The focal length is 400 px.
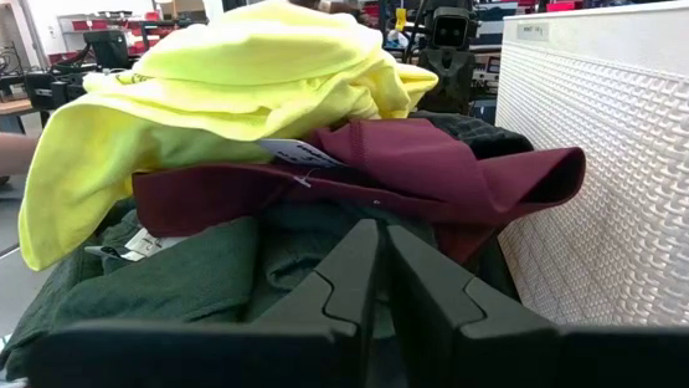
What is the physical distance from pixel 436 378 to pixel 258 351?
0.159 ft

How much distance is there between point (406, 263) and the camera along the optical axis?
0.278ft

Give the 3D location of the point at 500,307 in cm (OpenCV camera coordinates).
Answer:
(2.5, 1.8, 6.4)

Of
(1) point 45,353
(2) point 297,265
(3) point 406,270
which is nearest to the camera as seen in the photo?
(1) point 45,353

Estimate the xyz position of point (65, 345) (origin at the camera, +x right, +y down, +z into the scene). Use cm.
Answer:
(-2.4, 1.3, 3.4)

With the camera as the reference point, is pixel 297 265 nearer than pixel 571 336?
No

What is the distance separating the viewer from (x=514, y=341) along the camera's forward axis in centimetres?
4.8

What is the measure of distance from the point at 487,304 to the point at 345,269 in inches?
1.03

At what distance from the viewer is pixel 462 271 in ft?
0.25

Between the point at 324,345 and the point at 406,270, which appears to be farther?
the point at 406,270

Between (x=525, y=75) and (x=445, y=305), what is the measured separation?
315mm

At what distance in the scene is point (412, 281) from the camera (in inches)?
3.21

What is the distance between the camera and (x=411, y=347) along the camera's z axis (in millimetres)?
86

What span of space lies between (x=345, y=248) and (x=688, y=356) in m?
0.06

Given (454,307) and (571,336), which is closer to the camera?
(571,336)

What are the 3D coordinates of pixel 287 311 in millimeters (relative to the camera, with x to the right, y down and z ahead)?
(-9, 18, 62)

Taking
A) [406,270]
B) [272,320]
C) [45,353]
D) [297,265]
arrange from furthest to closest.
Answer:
[297,265] → [406,270] → [272,320] → [45,353]

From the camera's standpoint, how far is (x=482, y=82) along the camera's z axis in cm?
59.6

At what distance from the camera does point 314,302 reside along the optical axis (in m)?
0.07

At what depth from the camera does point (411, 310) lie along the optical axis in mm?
85

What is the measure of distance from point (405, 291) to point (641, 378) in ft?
0.18

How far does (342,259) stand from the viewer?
0.270 ft

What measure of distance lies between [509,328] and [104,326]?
0.164 ft
